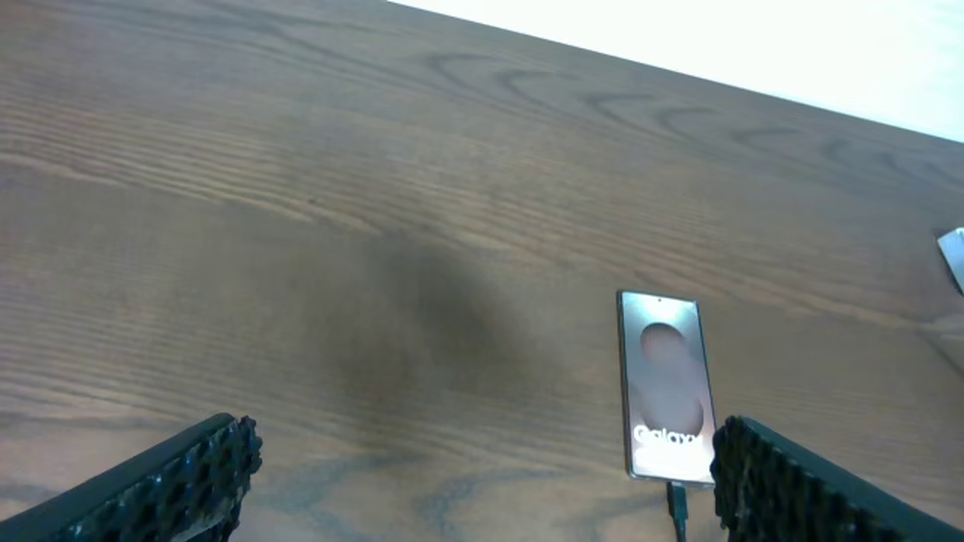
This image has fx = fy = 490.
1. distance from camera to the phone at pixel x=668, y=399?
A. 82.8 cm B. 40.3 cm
B.
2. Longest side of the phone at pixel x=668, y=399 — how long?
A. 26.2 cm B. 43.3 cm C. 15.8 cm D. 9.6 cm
C.
